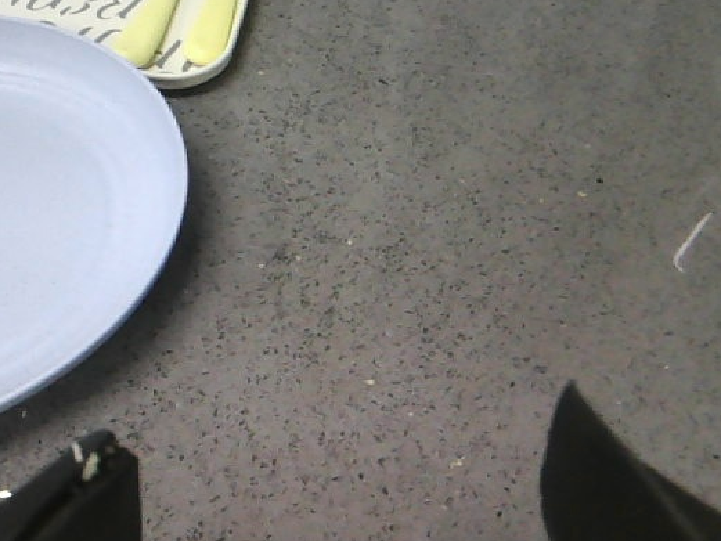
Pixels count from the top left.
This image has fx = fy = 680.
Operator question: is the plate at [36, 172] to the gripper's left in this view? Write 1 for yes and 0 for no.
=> 1
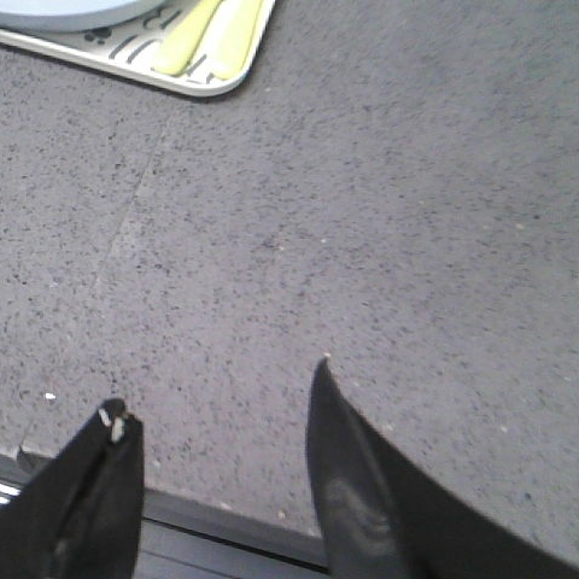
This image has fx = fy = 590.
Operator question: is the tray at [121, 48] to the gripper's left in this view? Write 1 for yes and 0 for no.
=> 1
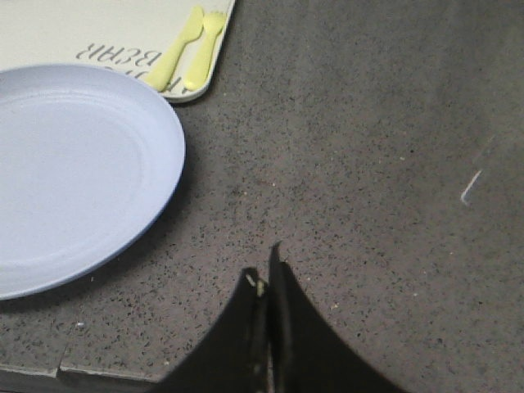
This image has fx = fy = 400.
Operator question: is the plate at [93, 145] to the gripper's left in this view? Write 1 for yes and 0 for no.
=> 1
